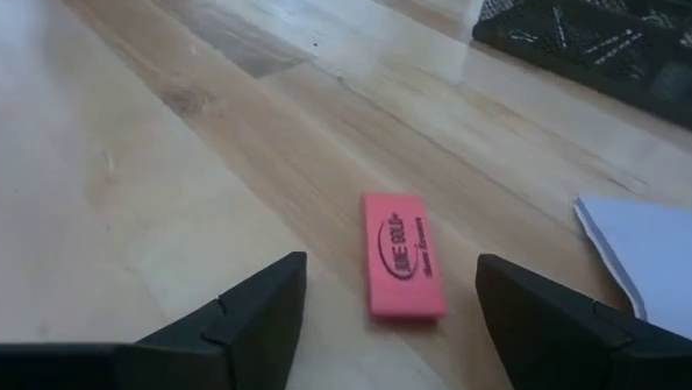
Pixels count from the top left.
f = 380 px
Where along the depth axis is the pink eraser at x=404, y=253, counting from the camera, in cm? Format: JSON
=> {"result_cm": 9.5}
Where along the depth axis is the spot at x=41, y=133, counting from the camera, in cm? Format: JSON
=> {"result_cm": 11.7}
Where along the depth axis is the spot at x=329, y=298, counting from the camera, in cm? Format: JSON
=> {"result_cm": 9.2}
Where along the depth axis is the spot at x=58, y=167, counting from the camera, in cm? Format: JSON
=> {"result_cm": 10.9}
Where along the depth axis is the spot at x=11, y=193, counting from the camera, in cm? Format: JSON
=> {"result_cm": 10.1}
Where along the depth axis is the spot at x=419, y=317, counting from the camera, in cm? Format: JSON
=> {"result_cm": 8.5}
